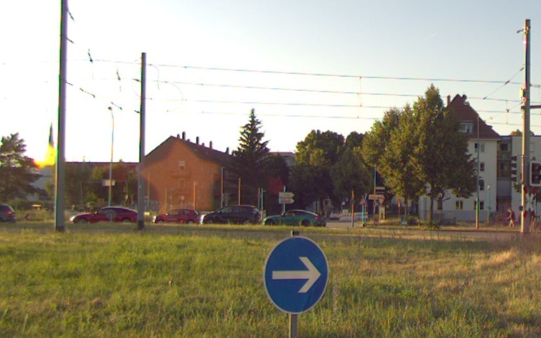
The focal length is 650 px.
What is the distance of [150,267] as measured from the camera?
33.3ft

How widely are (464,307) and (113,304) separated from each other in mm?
3833

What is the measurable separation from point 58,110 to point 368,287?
789 inches

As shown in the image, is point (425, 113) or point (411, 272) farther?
point (425, 113)

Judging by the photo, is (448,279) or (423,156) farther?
(423,156)

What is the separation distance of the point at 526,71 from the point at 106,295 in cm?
2188

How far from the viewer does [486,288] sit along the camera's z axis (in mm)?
9020

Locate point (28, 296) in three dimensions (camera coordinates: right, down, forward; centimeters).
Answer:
(-275, 143, 806)

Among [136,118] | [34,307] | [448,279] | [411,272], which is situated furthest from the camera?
[136,118]

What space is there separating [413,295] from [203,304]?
250 centimetres

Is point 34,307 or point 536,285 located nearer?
point 34,307

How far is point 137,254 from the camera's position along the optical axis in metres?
11.9

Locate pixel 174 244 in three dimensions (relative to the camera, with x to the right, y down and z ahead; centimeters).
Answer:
(-205, 160, 1482)

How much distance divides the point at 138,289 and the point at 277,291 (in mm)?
3254

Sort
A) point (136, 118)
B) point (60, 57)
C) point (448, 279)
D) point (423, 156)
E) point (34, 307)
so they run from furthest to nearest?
point (423, 156) → point (136, 118) → point (60, 57) → point (448, 279) → point (34, 307)

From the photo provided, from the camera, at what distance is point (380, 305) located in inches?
286

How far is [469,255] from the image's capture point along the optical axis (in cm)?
1459

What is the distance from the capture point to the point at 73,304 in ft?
24.3

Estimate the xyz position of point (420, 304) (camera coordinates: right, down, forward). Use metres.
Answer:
(1.69, 1.46, 7.17)

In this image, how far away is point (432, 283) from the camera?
932 cm

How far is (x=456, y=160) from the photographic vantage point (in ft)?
183

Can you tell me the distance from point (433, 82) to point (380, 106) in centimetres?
1242

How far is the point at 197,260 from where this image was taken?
440 inches
